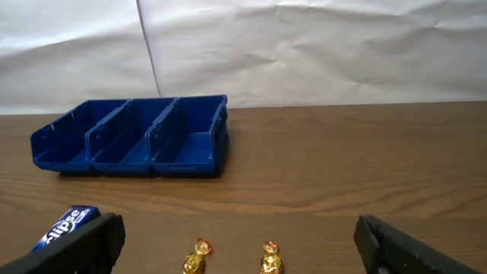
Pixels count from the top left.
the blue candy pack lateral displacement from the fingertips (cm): left 20.6
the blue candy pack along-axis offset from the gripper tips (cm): 15.1
